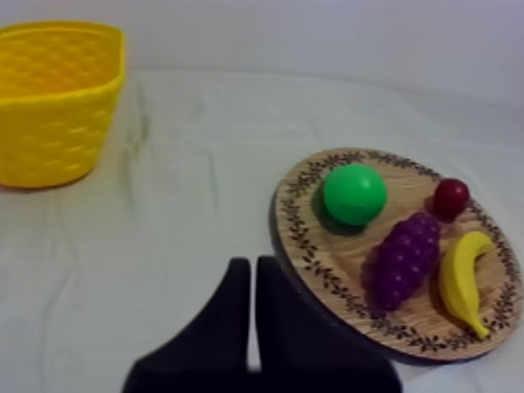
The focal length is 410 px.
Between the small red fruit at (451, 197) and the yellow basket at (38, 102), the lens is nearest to the yellow basket.
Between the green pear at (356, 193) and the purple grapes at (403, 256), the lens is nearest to the purple grapes.
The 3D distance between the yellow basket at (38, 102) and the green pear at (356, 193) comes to 32.0 centimeters.
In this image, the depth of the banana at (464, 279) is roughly 36.0 centimeters.
